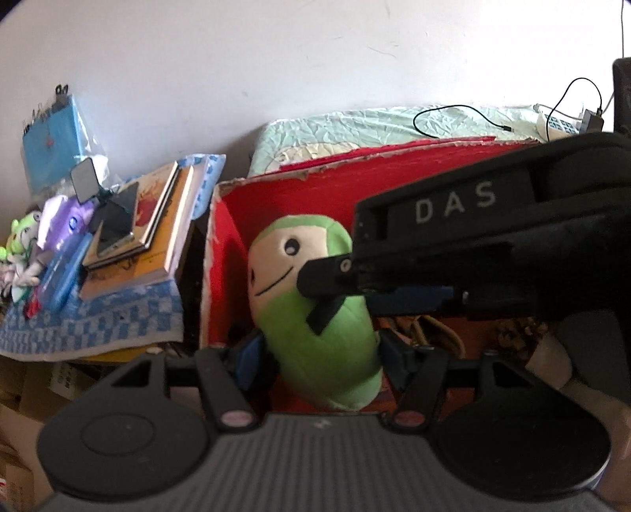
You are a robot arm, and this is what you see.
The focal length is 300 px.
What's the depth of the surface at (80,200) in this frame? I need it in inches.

16.9 in

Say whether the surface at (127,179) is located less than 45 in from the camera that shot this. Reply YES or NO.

YES

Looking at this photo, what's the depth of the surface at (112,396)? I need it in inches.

2.2 in

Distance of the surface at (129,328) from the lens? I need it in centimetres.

29.5 cm

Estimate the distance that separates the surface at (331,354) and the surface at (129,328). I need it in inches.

11.8 in

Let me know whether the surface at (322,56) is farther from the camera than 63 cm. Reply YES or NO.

NO

